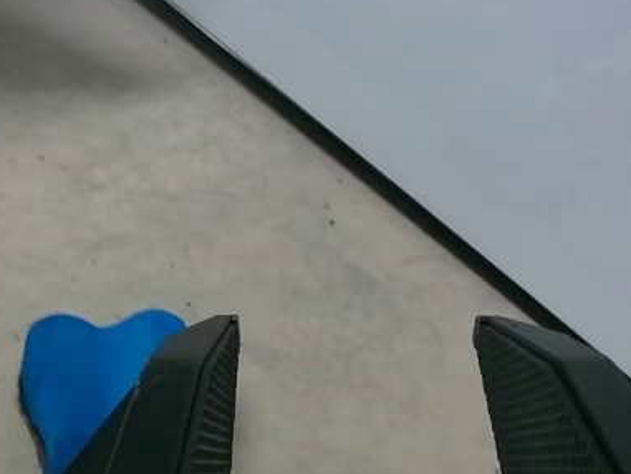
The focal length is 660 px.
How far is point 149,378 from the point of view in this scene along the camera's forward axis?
7.6 centimetres

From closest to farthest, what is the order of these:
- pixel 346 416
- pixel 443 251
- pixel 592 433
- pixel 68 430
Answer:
pixel 592 433 < pixel 68 430 < pixel 346 416 < pixel 443 251

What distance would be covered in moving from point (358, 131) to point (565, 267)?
0.231ft

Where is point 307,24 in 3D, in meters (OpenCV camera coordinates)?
(-0.003, -0.062, 0.195)

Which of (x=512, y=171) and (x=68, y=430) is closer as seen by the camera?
(x=68, y=430)

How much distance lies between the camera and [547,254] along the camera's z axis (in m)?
0.178

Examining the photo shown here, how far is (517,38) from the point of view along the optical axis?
16.3 cm

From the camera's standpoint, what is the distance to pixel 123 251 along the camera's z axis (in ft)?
0.574

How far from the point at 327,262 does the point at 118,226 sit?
0.197ft

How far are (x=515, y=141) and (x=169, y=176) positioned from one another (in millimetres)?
99

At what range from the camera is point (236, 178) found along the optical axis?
0.667 ft

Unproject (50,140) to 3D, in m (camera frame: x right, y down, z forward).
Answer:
(-0.079, -0.029, 0.193)

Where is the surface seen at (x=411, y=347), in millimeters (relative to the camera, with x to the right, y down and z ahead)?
(26, 30, 178)

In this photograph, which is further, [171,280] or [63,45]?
[63,45]

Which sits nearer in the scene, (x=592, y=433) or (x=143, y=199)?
(x=592, y=433)

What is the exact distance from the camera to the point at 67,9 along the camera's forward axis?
0.235m

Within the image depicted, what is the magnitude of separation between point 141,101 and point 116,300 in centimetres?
7.8

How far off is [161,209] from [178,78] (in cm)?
6.0

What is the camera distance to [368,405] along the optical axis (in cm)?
16.2

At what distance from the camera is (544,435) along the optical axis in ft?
0.256

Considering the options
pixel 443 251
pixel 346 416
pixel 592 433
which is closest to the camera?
pixel 592 433

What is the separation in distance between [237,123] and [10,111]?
7.0cm

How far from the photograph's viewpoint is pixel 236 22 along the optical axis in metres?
0.208
